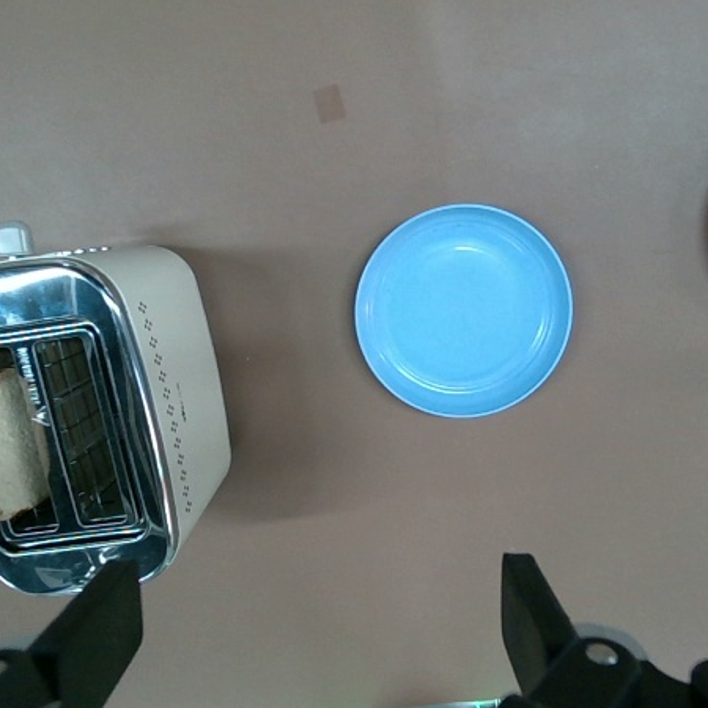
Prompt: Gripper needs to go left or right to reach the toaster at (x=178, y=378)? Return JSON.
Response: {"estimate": "left"}

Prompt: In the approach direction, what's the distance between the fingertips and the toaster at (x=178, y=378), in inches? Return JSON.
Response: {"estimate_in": 12.6}

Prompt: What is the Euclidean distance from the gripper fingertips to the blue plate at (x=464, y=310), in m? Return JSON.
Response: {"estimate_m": 0.435}

